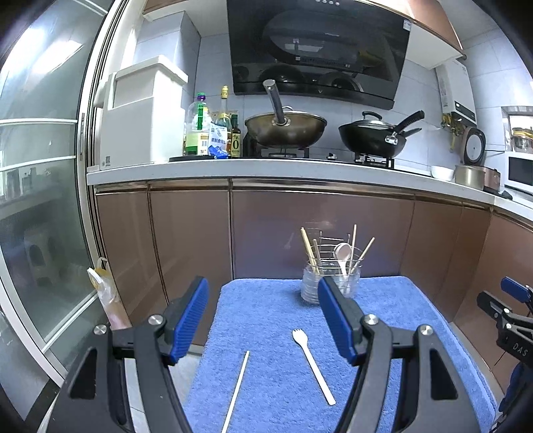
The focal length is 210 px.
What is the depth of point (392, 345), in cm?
5.6
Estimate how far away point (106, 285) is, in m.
0.655
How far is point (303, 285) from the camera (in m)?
0.482
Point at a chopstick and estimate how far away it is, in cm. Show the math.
Location: (302, 230)
Edges: (301, 227), (316, 273)
Apparent size = √((316 - 301)² + (273 - 227)²) = 48 px
True size ≈ 11.5 cm
Distance = focal length × true size / apparent size = 210 × 11.5 / 48 = 50.3 cm
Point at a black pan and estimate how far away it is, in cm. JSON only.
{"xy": [365, 137], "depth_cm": 67.7}
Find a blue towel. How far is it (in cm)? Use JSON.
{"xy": [280, 397], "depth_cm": 23.9}
